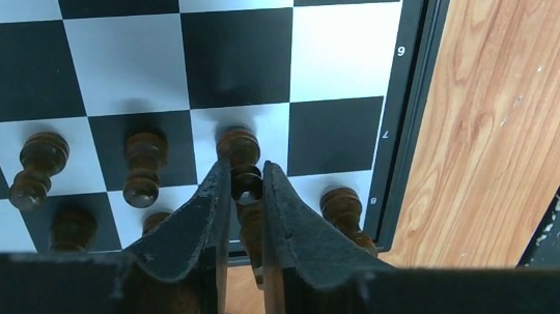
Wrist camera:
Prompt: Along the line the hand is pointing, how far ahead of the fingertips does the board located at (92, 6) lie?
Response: Something like 3.0 cm.

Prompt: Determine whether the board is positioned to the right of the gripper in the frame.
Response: No.

